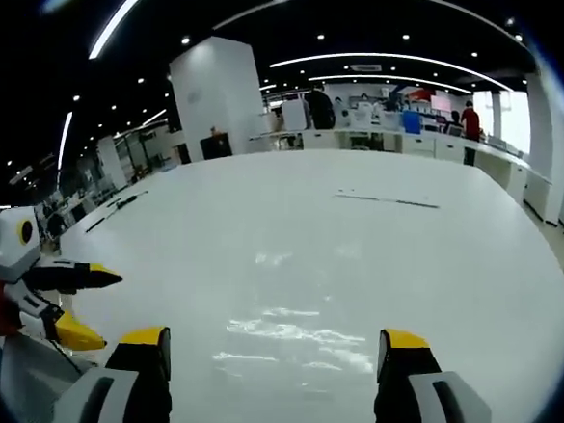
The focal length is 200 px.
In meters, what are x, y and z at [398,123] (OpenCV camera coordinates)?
(1.385, -1.076, 1.977)

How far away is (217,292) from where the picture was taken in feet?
0.866

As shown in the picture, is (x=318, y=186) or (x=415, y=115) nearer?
(x=318, y=186)

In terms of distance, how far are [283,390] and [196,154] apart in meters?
2.851

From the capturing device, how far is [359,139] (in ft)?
12.869

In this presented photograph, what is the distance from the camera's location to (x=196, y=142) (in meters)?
2.492

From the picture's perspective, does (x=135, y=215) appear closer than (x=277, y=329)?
No

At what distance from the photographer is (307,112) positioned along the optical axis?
227.3cm

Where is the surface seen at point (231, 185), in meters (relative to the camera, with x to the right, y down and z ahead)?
(-0.179, -0.095, 0.713)

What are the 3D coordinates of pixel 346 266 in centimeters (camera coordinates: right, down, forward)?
(9.5, 7.9, 27.8)

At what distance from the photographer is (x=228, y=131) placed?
2345mm

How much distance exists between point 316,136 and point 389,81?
4362mm

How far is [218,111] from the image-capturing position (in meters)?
2.271

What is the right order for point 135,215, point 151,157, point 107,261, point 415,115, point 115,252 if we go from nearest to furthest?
1. point 107,261
2. point 115,252
3. point 135,215
4. point 415,115
5. point 151,157

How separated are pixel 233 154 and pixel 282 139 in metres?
0.649

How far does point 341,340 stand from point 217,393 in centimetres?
14.1

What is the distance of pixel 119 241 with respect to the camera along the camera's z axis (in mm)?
461

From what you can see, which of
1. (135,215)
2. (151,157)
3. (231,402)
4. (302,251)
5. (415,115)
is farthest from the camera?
(151,157)

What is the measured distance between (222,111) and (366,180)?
7.462 ft

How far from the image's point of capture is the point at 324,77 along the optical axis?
4617mm

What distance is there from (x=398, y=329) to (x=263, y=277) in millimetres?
197

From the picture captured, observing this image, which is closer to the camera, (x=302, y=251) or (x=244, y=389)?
(x=244, y=389)

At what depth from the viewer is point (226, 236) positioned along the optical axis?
40.0 centimetres
